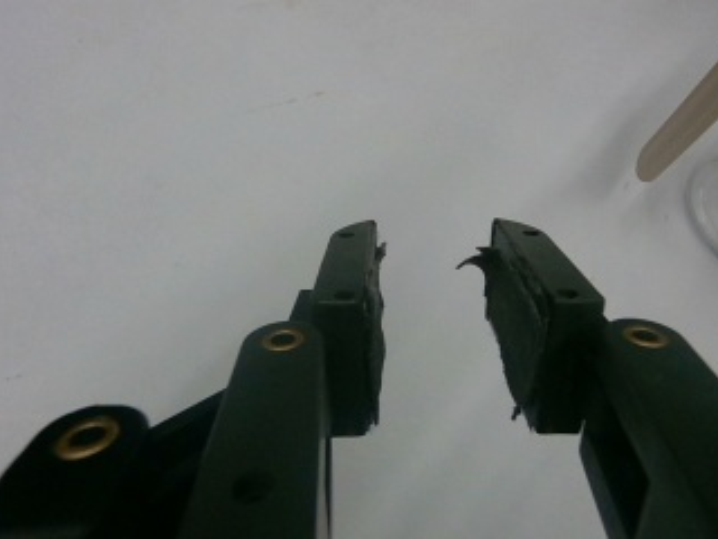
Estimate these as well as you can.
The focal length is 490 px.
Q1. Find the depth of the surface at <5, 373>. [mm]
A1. 186 millimeters

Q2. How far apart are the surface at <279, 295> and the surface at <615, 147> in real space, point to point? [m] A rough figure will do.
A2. 0.17 meters

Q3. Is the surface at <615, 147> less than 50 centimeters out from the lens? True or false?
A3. true

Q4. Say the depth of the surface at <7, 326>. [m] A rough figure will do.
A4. 0.19 meters

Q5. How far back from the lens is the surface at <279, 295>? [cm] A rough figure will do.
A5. 20 centimeters

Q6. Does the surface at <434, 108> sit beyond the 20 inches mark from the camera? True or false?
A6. false

